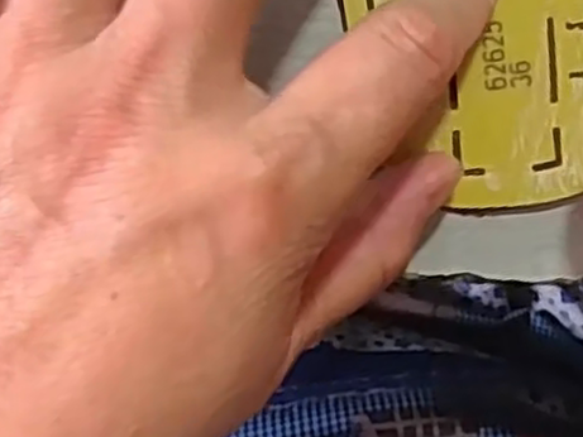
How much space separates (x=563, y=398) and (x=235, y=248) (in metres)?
0.22

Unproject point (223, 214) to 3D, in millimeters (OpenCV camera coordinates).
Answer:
(-11, -1, 154)

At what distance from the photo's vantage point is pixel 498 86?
0.21m

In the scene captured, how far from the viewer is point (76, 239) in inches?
6.24

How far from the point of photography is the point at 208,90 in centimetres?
16.2

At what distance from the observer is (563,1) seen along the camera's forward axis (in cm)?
20.9

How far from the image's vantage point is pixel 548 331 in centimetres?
38.0

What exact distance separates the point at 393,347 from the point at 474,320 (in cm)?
5.7

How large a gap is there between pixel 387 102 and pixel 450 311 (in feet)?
0.75

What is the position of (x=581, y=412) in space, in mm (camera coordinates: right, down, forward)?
(104, 69, 327)

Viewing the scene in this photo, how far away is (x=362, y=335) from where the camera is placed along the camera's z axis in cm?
33.7

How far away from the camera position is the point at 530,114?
0.21 meters

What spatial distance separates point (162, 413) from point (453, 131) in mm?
95

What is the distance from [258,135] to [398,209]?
49 millimetres

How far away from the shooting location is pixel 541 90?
211mm

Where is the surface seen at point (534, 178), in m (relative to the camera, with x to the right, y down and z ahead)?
(0.058, -0.010, 0.215)

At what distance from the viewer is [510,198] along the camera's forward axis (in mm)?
215
